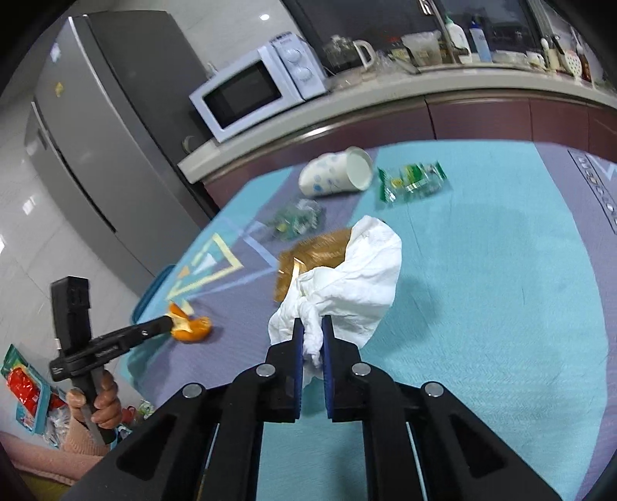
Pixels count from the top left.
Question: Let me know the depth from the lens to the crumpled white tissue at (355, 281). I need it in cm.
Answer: 11.7

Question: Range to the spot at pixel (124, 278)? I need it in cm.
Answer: 109.7

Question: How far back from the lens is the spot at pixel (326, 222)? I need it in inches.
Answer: 10.5

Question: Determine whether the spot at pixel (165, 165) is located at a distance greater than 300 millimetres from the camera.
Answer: yes

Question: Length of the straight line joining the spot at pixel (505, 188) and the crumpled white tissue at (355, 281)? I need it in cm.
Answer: 21.7

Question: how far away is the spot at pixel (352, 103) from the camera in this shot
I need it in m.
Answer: 0.461

